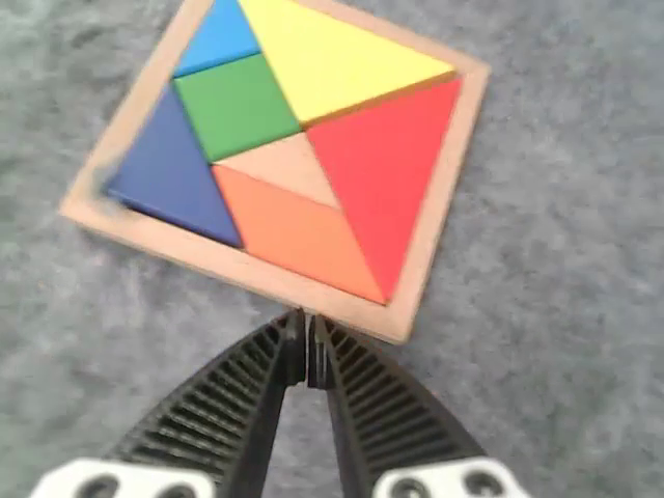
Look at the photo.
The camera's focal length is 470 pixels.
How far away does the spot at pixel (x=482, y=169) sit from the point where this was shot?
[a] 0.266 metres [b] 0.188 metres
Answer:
[b] 0.188 metres
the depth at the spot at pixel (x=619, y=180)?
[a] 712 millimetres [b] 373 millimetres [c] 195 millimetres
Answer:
[c] 195 millimetres
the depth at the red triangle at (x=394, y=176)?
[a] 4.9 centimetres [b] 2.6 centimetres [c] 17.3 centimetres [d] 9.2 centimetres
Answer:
[c] 17.3 centimetres
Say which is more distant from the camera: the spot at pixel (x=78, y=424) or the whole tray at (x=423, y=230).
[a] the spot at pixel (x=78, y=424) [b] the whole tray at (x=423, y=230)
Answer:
[b] the whole tray at (x=423, y=230)
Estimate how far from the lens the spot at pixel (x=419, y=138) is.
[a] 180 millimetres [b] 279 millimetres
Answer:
[a] 180 millimetres
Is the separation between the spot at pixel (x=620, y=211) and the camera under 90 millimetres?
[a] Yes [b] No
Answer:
[b] No
